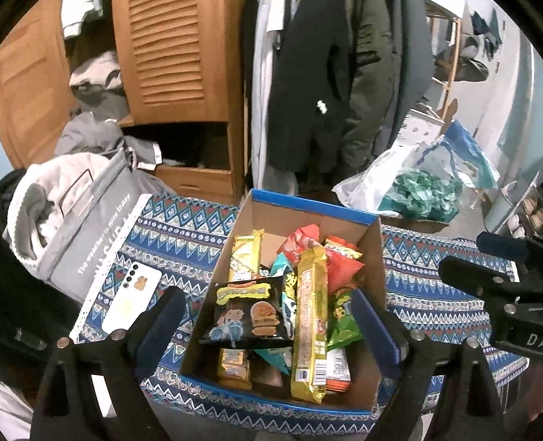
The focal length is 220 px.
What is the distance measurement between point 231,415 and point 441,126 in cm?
102.8

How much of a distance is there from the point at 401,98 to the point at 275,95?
0.34m

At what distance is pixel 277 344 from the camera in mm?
190

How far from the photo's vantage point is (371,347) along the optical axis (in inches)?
3.10

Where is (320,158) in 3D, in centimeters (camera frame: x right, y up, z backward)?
(14.2, 18.0, -61.7)

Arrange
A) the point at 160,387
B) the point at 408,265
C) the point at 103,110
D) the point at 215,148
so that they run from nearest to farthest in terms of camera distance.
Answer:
the point at 160,387, the point at 408,265, the point at 103,110, the point at 215,148

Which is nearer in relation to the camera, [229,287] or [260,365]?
[229,287]

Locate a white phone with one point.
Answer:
(132,300)

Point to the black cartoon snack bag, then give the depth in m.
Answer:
[248, 312], 0.208 m

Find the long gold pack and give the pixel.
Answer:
(310, 318)

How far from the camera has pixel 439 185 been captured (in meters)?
0.51

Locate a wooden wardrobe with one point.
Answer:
[174,50]

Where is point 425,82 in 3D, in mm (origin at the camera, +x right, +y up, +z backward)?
(402, 362, -390)

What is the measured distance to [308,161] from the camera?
626 mm

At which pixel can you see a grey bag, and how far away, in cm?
(83, 214), 32.9 cm

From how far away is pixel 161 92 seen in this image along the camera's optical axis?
22.48 inches

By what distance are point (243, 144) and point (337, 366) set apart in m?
0.76

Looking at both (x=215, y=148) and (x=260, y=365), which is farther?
(x=215, y=148)

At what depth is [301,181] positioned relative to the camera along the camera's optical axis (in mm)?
914

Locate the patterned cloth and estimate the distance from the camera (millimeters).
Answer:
[432,271], 402 millimeters

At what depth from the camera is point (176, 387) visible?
24.2 centimetres

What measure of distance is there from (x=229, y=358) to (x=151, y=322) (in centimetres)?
20.3

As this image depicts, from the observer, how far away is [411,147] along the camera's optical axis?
0.64m
